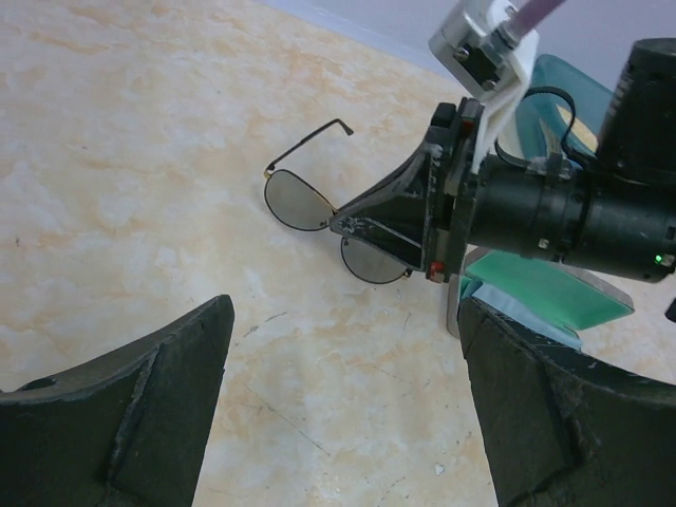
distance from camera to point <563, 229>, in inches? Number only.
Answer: 8.7
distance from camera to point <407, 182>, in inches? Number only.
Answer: 9.5
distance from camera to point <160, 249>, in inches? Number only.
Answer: 11.9
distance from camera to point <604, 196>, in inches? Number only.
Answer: 8.3
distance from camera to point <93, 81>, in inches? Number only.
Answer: 13.7
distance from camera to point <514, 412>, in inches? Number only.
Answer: 3.9
